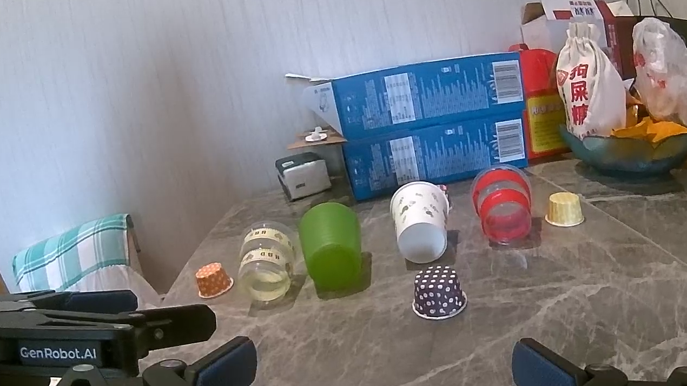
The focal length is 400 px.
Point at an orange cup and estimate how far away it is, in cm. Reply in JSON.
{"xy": [214, 279], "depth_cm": 44.7}
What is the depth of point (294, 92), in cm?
79.0
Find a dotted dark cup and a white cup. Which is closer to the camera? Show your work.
Dotted dark cup: at (439, 294), depth: about 32.7 cm
White cup: at (422, 221), depth: about 39.8 cm
Comparison: 32.7 < 39.8
Answer: dotted dark cup
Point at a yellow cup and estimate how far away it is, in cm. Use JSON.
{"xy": [565, 210], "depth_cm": 42.3}
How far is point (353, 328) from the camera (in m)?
0.345
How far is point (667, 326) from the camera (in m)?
0.250
